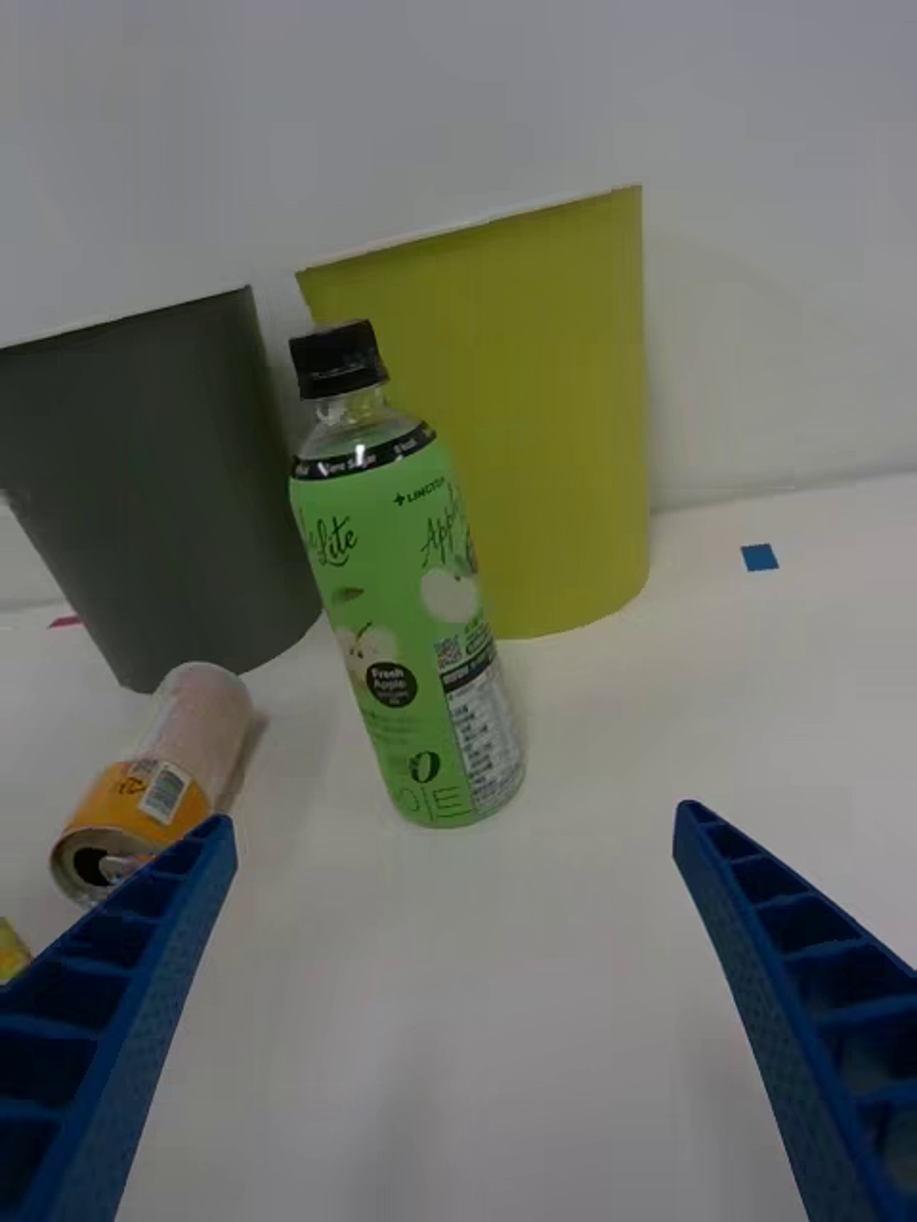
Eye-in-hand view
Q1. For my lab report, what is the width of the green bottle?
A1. 5.9 centimeters

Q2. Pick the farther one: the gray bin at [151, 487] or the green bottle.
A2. the gray bin

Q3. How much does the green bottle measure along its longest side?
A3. 20.7 centimeters

